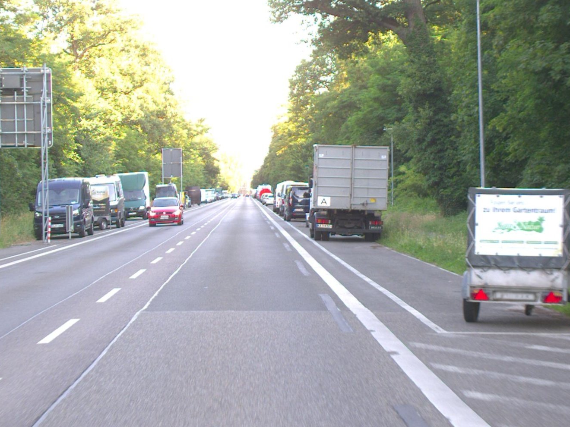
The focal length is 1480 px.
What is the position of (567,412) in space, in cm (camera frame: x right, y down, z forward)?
(207, 145, 1087)

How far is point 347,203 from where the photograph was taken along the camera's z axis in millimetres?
47586

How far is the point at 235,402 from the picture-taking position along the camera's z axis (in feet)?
36.7

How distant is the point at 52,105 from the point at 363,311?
36.6 m

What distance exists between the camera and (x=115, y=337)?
1606 cm

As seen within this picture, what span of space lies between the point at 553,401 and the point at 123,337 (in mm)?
5952

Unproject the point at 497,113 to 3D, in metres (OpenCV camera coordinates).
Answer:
(7.58, -3.57, 52.97)

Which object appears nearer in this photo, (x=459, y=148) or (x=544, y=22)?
(x=544, y=22)

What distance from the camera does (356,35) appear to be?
73249mm

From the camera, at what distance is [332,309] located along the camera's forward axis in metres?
20.0

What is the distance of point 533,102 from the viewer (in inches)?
1751

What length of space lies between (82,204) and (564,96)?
21743mm

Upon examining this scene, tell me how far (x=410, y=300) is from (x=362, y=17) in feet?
162

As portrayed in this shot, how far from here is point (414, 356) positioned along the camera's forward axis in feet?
47.5

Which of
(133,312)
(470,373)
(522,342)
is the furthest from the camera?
(133,312)

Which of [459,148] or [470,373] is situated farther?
[459,148]

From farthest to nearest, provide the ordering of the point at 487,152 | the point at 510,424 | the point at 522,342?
the point at 487,152
the point at 522,342
the point at 510,424

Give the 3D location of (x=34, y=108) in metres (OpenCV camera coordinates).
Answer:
(-9.24, -3.82, 54.32)

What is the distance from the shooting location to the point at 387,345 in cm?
1539

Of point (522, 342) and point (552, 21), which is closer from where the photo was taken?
point (522, 342)

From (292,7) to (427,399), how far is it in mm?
58153

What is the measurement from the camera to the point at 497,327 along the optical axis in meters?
17.8

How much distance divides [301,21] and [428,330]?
179 feet
